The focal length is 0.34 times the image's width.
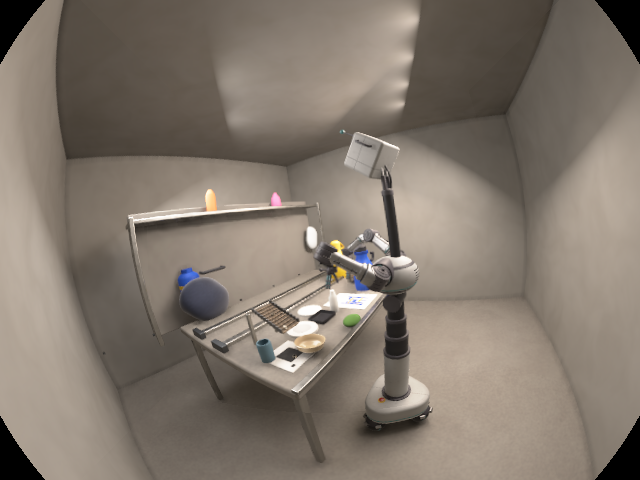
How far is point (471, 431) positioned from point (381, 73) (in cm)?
257.8

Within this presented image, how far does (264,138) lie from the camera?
2.39 m

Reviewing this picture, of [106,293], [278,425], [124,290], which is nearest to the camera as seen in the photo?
[278,425]

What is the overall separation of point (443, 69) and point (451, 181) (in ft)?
5.16

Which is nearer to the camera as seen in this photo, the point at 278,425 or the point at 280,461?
the point at 280,461

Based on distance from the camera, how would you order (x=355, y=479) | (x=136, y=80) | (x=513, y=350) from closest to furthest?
(x=355, y=479) < (x=136, y=80) < (x=513, y=350)

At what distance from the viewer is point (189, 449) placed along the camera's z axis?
32.31 inches

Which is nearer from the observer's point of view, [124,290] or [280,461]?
[280,461]

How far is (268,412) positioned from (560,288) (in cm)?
266.4

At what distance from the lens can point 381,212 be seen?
10.055 ft

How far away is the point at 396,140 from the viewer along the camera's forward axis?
2.75 meters

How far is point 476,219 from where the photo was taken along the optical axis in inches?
91.90

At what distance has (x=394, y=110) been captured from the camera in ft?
6.61

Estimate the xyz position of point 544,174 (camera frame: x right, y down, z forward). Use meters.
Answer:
(2.124, -0.620, 1.230)

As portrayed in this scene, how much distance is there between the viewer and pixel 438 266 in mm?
2713

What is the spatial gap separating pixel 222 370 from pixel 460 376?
2253mm

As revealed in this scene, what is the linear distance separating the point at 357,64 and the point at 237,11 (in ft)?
3.03

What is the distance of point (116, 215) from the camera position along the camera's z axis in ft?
5.16

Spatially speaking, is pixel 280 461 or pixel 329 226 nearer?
pixel 280 461

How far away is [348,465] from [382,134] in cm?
349.8

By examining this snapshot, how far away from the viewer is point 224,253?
189.0 cm

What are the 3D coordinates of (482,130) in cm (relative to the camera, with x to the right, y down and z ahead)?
(210.8, -142.1, 205.5)

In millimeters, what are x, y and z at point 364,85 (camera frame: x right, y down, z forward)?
(374, -1298, 1506)
